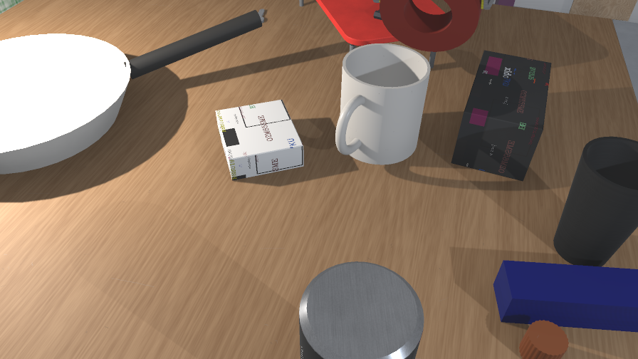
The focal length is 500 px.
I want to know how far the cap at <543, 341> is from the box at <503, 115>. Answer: 0.217 m.
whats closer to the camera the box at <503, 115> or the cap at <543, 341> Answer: The cap.
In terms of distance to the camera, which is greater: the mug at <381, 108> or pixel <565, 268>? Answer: The mug at <381, 108>.
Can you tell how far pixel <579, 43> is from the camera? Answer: 0.729 m.
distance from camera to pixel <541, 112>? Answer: 0.488 m.
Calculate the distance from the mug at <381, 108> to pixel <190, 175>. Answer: 0.205 m.
